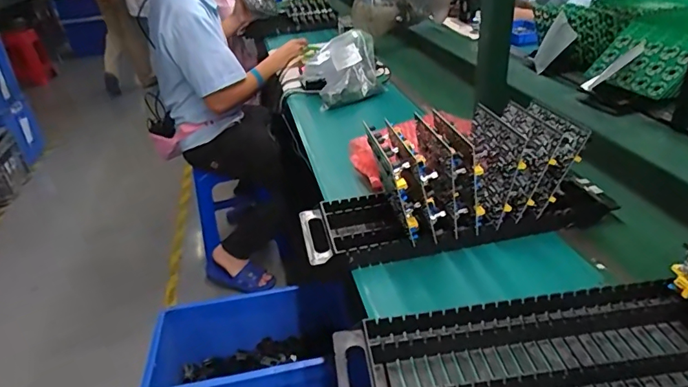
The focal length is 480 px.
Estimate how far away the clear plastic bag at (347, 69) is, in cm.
124.1
